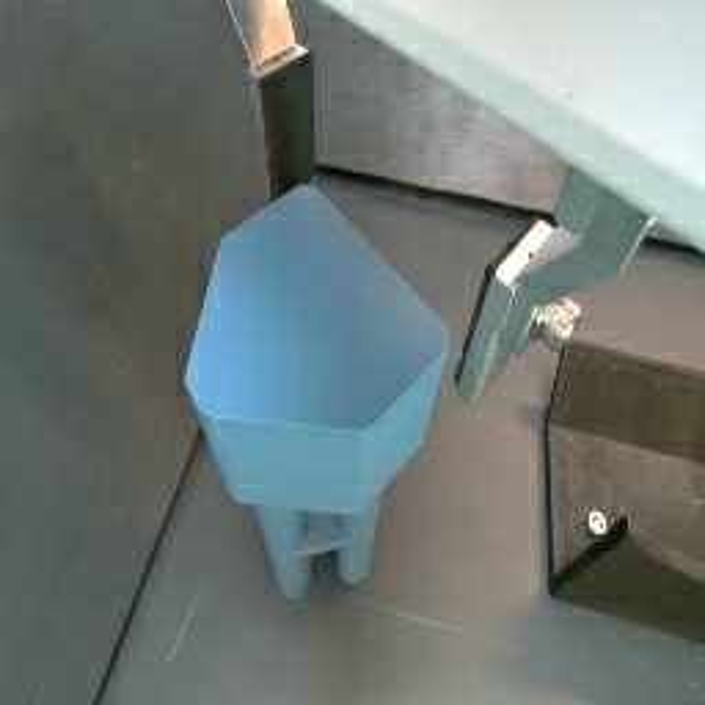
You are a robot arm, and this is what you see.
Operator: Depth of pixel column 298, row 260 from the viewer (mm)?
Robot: That's 122 millimetres.
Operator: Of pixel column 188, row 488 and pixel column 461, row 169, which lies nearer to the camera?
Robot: Pixel column 188, row 488, I think.
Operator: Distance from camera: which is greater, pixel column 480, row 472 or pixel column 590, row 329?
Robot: Looks like pixel column 590, row 329.
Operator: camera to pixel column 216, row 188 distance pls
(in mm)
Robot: Pixel column 216, row 188 sits about 298 millimetres away.
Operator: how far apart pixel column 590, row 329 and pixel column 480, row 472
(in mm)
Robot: Roughly 127 millimetres in a straight line.
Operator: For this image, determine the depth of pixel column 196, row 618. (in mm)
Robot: I'd say 218 millimetres.
